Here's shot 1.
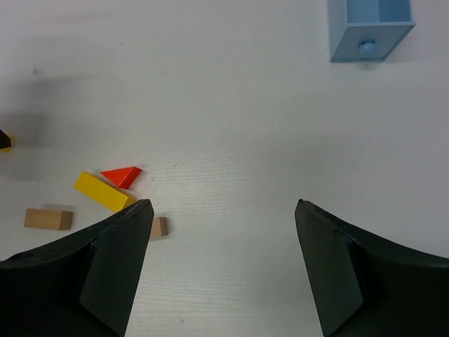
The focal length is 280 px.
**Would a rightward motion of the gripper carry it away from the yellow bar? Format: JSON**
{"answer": true}

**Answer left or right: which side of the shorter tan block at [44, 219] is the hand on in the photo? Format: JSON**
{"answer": "right"}

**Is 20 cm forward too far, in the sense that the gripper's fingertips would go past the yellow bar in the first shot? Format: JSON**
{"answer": true}

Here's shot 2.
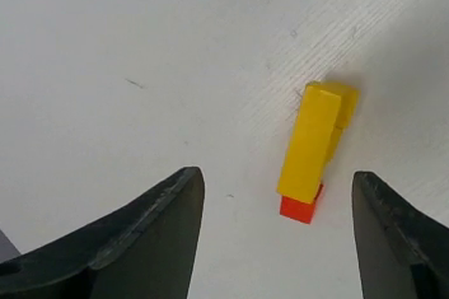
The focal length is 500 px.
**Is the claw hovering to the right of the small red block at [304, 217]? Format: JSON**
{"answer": false}

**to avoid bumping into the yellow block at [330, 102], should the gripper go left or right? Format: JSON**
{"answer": "left"}

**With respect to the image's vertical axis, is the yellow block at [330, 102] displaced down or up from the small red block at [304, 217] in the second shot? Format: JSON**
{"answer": "up"}

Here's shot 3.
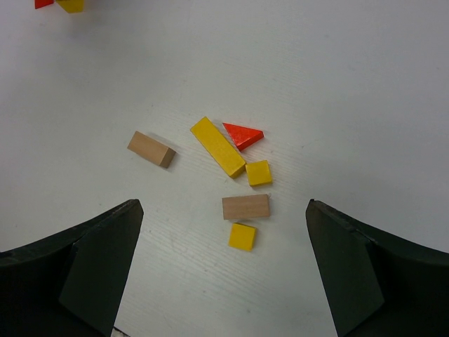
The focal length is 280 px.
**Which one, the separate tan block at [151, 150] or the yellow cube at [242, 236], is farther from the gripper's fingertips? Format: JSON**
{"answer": "separate tan block"}

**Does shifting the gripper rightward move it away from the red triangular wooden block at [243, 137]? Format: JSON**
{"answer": false}

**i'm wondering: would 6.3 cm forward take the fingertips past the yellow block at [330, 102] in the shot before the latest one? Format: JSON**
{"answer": false}

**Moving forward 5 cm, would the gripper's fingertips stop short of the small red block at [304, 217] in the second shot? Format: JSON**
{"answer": true}

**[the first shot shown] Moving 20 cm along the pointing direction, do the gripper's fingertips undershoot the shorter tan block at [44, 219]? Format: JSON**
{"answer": false}

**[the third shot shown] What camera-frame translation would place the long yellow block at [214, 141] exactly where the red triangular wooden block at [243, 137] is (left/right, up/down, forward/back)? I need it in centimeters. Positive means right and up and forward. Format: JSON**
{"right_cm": 3.3, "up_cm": 0.5, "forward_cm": -0.7}

